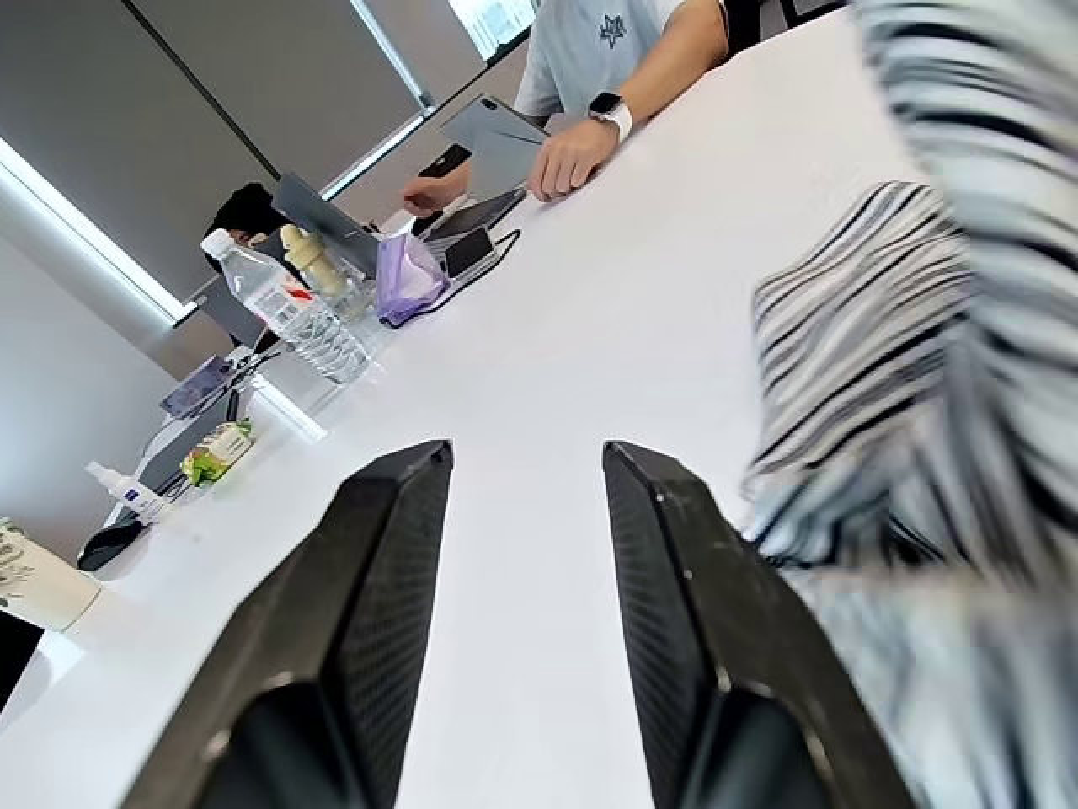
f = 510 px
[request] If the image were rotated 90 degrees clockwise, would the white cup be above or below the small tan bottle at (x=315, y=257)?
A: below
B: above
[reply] B
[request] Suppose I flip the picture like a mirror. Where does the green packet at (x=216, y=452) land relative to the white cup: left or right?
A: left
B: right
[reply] A
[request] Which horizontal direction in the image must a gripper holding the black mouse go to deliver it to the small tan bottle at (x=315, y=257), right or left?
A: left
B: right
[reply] B
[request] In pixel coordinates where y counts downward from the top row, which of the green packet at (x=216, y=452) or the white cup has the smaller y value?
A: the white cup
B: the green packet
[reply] B
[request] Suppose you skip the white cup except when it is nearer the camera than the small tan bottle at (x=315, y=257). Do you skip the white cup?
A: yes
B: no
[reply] B
